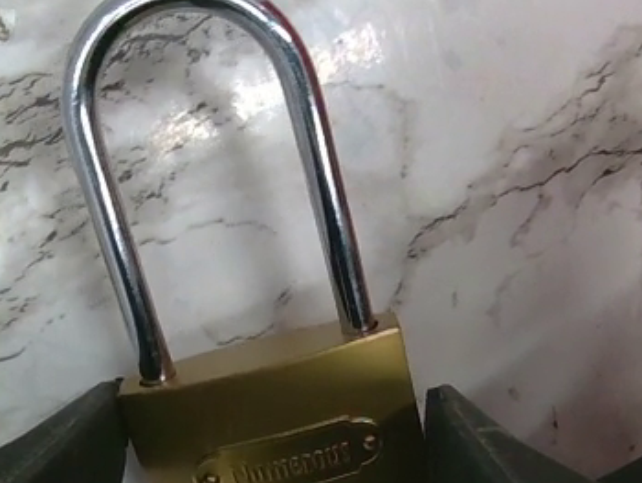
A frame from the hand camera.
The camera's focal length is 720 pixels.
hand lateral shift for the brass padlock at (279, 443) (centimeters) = 0.1 to the right
